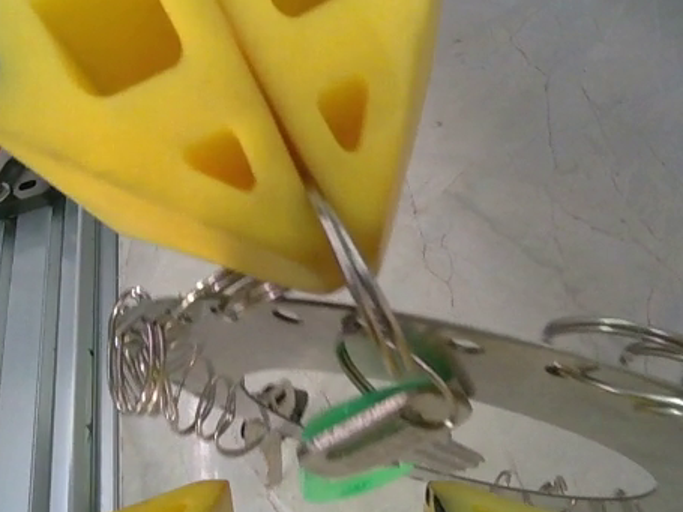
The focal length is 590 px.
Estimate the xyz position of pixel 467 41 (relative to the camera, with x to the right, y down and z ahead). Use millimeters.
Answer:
(69, -117, 332)

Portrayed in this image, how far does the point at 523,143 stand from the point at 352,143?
0.250 meters

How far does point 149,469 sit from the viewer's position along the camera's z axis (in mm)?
237

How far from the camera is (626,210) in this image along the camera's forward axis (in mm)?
260

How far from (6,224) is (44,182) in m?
0.034

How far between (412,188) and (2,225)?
228 mm

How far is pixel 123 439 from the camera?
0.247 meters

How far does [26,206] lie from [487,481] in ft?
0.908

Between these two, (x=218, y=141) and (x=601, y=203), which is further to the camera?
(x=601, y=203)

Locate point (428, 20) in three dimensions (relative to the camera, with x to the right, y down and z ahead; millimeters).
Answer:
(8, -22, 58)

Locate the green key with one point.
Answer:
(341, 482)

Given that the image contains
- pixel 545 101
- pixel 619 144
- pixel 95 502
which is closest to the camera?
pixel 95 502

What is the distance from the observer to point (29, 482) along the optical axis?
0.243 metres

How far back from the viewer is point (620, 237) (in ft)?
0.835

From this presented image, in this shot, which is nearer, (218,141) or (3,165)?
(218,141)

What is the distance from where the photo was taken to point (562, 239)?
259 mm

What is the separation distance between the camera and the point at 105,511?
23.3cm

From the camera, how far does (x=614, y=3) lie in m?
0.326

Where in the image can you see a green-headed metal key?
(364, 457)

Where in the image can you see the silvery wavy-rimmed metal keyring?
[551,383]
